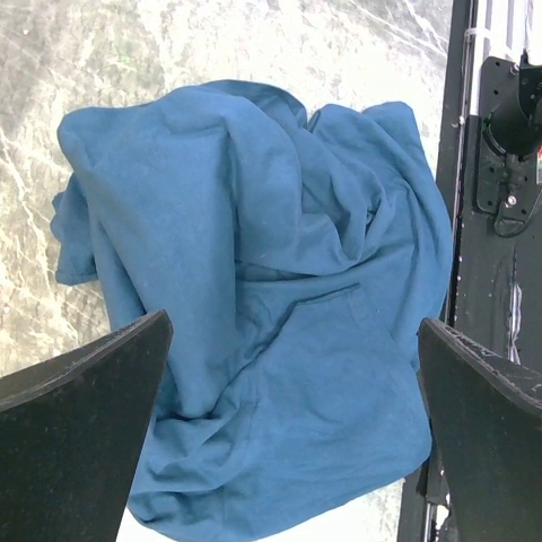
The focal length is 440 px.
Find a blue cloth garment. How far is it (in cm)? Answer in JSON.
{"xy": [290, 237], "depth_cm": 35.3}
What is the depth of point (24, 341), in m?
0.360
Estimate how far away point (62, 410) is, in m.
0.086
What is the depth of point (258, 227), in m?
0.356
